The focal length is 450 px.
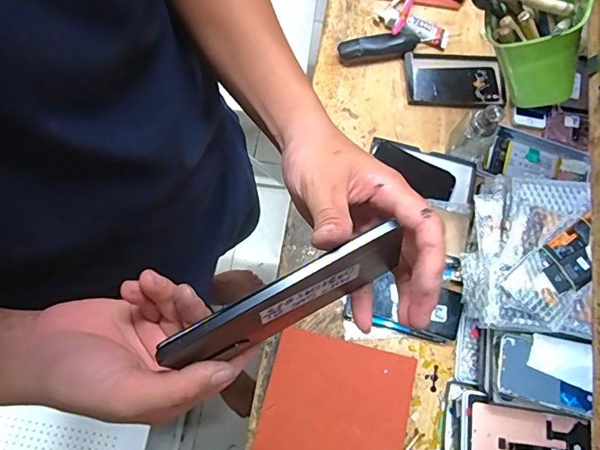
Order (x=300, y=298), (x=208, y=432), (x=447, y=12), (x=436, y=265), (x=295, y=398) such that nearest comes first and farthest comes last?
1. (x=436, y=265)
2. (x=300, y=298)
3. (x=295, y=398)
4. (x=447, y=12)
5. (x=208, y=432)

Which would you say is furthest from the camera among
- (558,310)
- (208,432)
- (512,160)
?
(208,432)

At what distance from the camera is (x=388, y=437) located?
0.624 m

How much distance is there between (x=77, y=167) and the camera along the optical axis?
28.0 centimetres

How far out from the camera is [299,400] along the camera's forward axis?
0.635 metres

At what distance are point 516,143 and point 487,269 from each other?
0.278 meters

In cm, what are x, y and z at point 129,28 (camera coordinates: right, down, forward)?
(-10.3, -11.8, 27.0)

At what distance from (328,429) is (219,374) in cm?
41.2

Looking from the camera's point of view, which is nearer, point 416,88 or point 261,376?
point 261,376

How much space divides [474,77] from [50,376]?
78.6 cm

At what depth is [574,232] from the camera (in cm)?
54.4

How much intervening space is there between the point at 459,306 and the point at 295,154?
0.471 meters

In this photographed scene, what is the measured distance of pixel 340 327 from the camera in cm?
66.9

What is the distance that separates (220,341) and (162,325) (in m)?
0.047

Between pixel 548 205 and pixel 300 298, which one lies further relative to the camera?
pixel 548 205

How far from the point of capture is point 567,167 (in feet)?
2.442

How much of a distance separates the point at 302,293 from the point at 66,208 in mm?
166

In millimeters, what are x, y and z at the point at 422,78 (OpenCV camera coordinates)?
(220, -263, 801)

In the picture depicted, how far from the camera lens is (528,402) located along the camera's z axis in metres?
0.559

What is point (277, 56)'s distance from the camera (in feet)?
1.165

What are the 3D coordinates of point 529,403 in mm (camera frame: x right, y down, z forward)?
(287, 224, 560)

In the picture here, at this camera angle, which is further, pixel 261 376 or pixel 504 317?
pixel 261 376

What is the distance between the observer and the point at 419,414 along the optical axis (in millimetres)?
636
